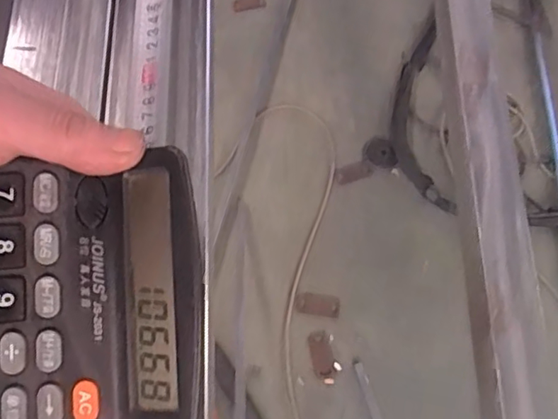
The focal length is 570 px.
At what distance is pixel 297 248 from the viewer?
49.00 inches

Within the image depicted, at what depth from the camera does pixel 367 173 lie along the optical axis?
1304 millimetres

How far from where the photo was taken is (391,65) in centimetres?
146.2

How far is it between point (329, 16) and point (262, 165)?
20.64 inches

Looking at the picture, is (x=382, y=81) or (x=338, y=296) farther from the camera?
(x=382, y=81)

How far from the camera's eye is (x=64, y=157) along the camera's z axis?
223mm

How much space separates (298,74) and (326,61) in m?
0.119

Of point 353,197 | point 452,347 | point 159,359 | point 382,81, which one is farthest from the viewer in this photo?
point 382,81

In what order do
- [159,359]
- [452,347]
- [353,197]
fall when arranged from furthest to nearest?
1. [353,197]
2. [452,347]
3. [159,359]

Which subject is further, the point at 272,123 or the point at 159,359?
the point at 272,123

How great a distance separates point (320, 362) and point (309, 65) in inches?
29.68

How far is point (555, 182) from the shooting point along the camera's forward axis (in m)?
1.308

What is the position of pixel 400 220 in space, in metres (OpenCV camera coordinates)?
(0.269, 0.024, 1.252)

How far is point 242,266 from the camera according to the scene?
1.238 m

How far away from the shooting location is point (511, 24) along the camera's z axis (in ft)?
4.830

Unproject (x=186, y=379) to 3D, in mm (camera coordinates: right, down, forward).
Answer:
(-37, 67, 223)

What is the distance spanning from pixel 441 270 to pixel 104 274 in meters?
1.042

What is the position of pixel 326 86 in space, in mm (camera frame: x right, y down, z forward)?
(118, -309, 1419)

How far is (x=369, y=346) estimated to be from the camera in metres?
1.139

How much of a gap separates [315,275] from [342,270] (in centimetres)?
5.9

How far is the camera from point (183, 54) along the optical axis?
344 millimetres

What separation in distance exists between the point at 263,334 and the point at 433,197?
0.480m
